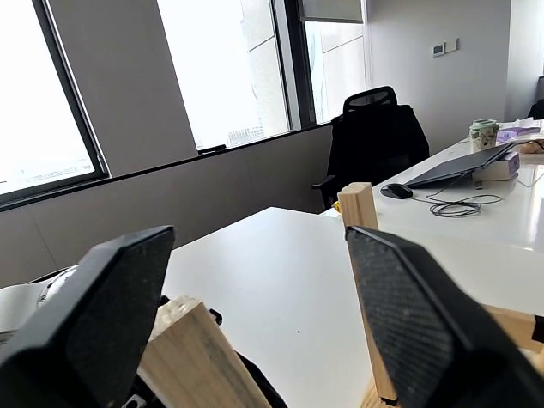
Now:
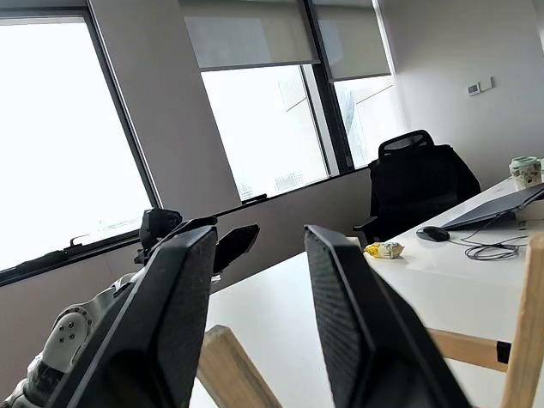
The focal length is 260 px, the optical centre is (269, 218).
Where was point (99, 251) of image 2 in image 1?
[22, 202]
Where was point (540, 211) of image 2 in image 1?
[494, 173]
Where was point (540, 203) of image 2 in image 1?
[498, 164]
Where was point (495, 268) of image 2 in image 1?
[459, 224]
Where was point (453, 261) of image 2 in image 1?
[418, 218]
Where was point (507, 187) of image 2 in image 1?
[458, 151]
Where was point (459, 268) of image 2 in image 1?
[426, 224]
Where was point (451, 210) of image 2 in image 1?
[410, 169]
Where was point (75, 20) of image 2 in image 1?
out of view
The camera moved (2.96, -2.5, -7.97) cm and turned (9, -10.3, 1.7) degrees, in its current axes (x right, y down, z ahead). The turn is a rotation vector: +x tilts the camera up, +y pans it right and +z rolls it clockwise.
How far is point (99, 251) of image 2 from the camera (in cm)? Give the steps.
In image 1: (22, 202)
Lens distortion: small
Without the rotation = (22, 202) rotated by (-9, 10.3, -1.7) degrees = (98, 248)
Disparity in y = 248 - 251 = -3 px, too small to triangulate
Depth by eye ≈ 126.8 cm
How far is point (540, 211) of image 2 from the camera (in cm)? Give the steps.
In image 1: (494, 173)
Lens distortion: small
Without the rotation = (494, 173) rotated by (-9, 10.3, -1.7) degrees = (585, 201)
Disparity in x = 585 - 540 = 45 px
Pixels from centre = 585 - 269 = 316 px
Depth = (focal length * move right - pixels from centre * move ahead) / disparity = (260 * 2.96 - 316 * (-7.97)) / 45 = (769.6 - (-2518.52)) / 45 = 3288.12 / 45 = 73.1 cm
